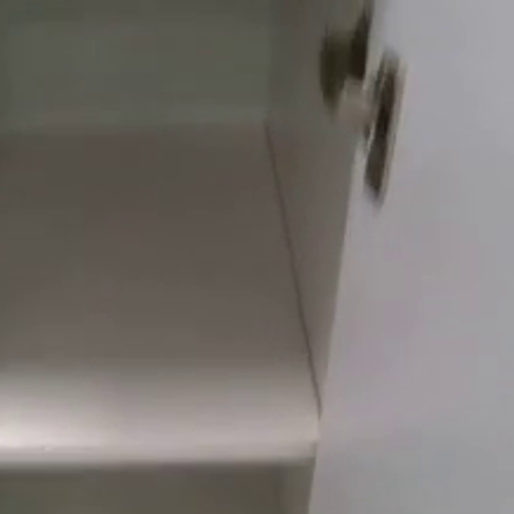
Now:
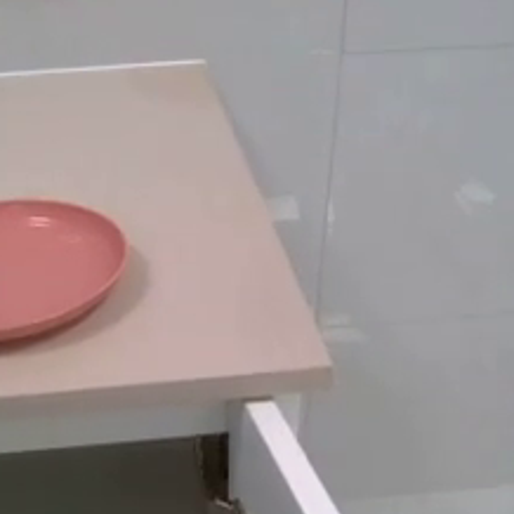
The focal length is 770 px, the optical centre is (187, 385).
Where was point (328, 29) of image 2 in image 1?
out of view
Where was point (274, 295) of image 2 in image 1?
out of view
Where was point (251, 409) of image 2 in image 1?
out of view
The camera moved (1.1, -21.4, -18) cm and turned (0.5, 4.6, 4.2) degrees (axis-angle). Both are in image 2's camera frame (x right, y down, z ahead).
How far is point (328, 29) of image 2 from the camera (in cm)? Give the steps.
In image 1: out of view, so can't triangulate
Depth ≈ 89.6 cm
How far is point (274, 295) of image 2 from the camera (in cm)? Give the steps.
In image 1: out of view, so can't triangulate
Depth ≈ 48.5 cm
